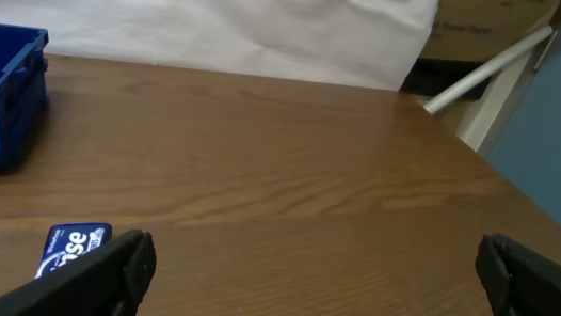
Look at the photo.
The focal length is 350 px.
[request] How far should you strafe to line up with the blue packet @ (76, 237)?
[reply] 176 mm to the left
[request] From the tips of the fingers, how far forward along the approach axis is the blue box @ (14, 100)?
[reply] 205 mm
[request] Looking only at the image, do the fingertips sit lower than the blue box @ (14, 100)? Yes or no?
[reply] Yes
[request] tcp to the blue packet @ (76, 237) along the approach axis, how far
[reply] 105 mm
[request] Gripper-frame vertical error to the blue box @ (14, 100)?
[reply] 52 mm down
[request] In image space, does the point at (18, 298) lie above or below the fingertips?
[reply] Below
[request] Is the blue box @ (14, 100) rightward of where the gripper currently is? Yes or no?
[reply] No
